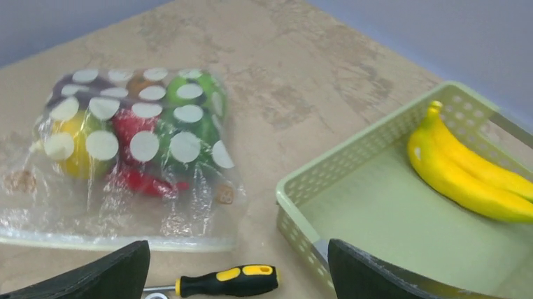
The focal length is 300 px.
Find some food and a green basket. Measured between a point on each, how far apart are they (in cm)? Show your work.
Food: at (484, 198), depth ≈ 34.1 cm
Green basket: at (354, 198), depth ≈ 37.0 cm
Gap in the image plane ≈ 13.8 cm
Depth gap = 37.0 - 34.1 = 2.9 cm
Straight-line distance = √(gap in the image plane² + depth gap²) = √(13.8² + 2.9²) = 14.1 cm
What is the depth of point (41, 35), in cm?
51.7
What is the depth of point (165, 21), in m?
0.57
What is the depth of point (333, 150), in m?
0.31
